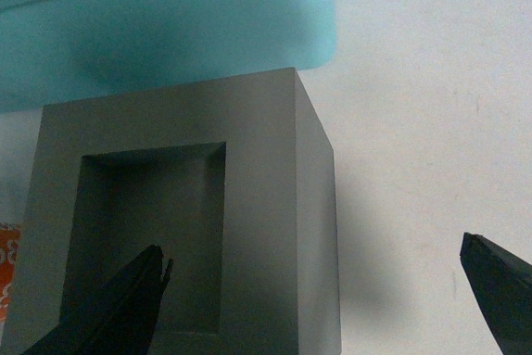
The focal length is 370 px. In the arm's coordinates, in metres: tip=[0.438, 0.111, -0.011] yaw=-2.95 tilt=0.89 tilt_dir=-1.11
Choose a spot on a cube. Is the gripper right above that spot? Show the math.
Cube: pixel (249, 171)
Spot straight below the gripper: (296, 248)
Gap right in the image ≈ -0.010 m
Gap up in the image ≈ 0.019 m
Image right, in the arm's axes = (cos(yaw), sin(yaw)) = (cos(-2.95), sin(-2.95)) = (-0.982, -0.190)
Image up, in the arm's axes = (-sin(yaw), cos(yaw)) = (0.190, -0.982)
Move = gap right × image right + gap up × image up = -0.010 × (-0.982, -0.190) + 0.019 × (0.190, -0.982) = (0.013, -0.017) m
New position = tip + move = (0.438, 0.111) + (0.013, -0.017) = (0.451, 0.094) m
Distance to move = √(0.013² + (-0.017)²) = 0.021 m
Lined up (within 0.02 m)? 0.021 ≥ 0.02, so no
